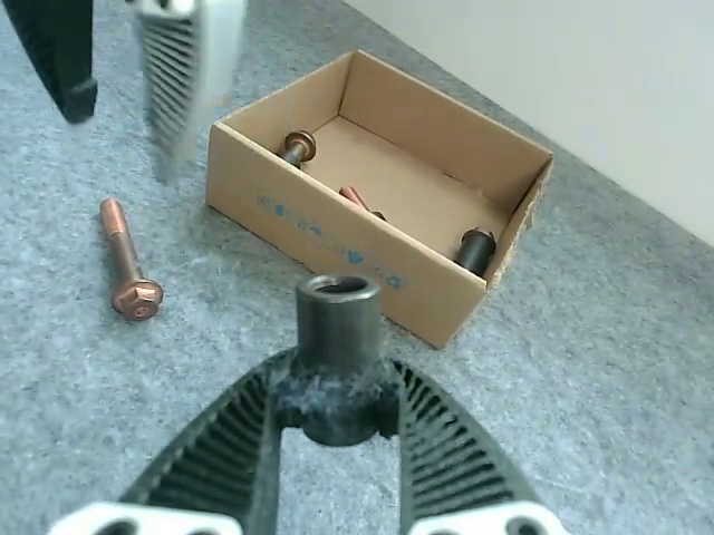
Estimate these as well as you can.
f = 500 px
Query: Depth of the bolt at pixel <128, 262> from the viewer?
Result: 0.23 metres.
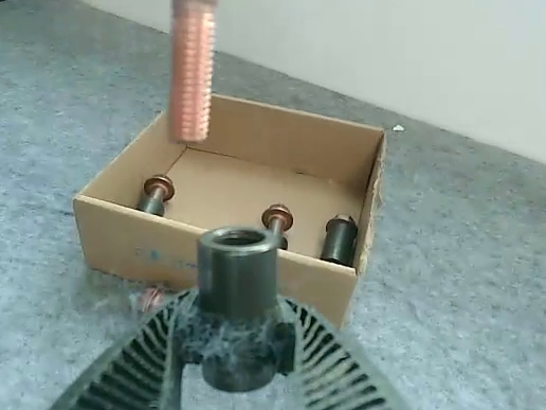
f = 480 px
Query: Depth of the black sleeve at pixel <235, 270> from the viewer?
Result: 0.09 metres.
